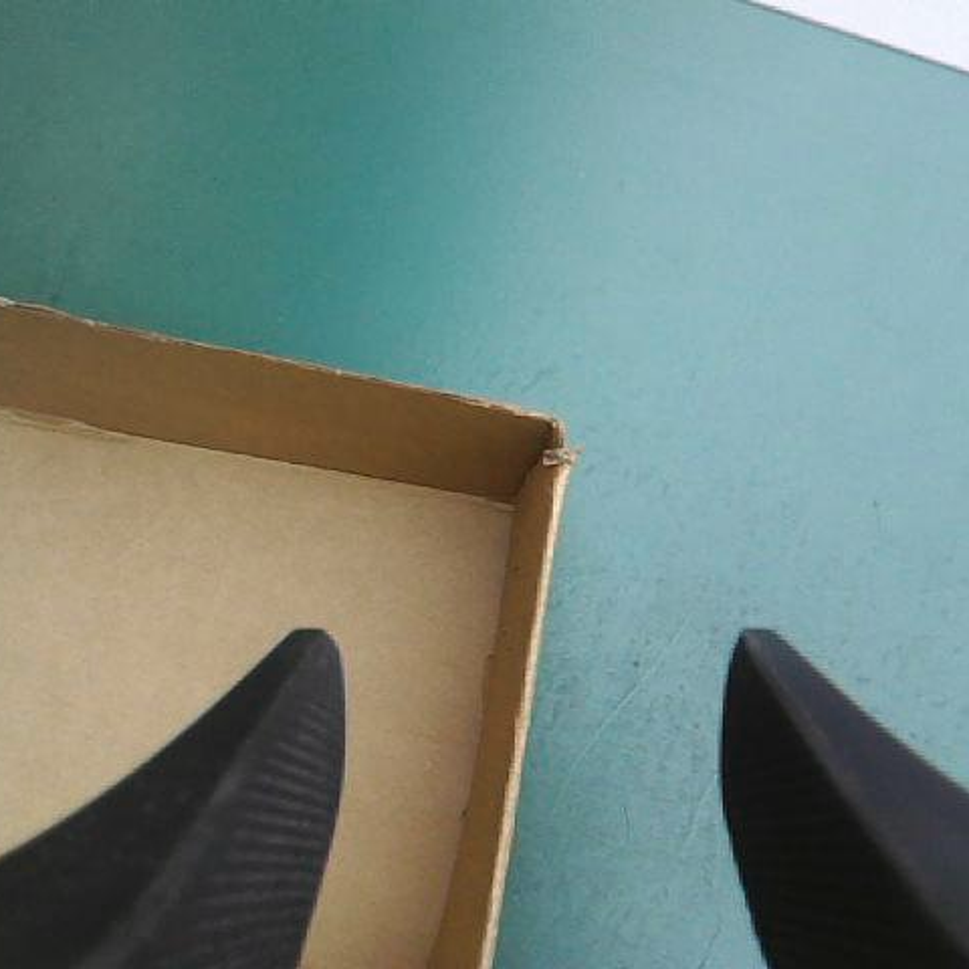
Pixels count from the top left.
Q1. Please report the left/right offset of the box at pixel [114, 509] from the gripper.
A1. Left 15.9 centimetres.

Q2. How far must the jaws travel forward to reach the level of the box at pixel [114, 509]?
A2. ~25.0 centimetres.

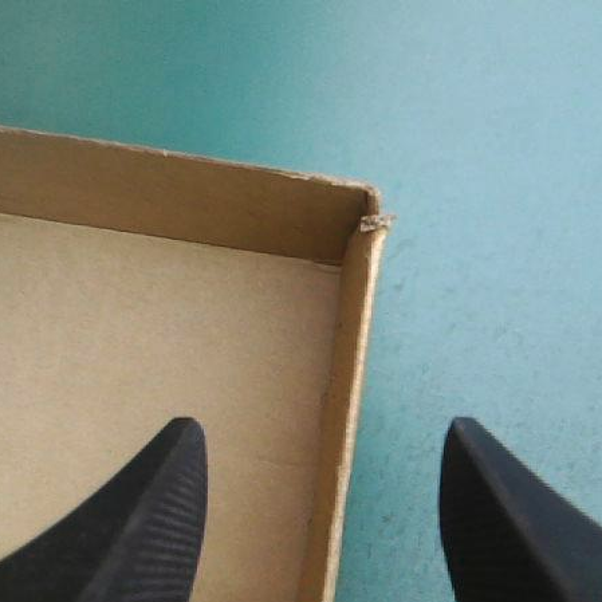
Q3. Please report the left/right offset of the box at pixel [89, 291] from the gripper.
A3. Left 10.7 centimetres.

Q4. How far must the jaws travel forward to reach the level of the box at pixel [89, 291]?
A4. ~18.8 centimetres.

